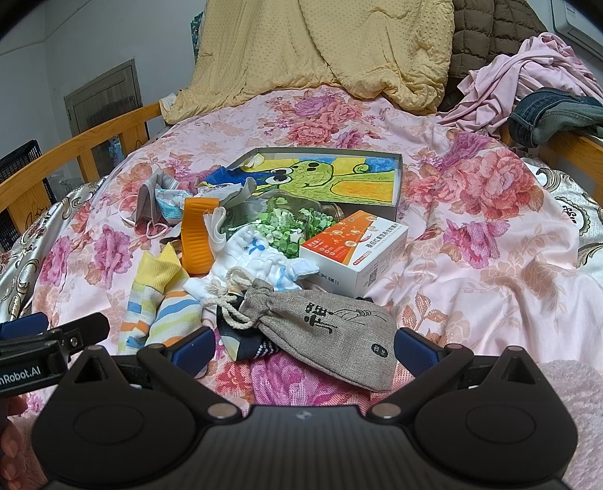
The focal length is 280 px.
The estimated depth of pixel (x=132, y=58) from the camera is 117 cm.
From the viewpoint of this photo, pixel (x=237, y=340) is 23 cm away.
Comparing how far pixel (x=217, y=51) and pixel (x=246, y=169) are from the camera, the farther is pixel (x=217, y=51).
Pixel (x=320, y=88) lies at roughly 84 cm from the camera.
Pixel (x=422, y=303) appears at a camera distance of 25 cm.
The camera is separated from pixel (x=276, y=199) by 39 cm.
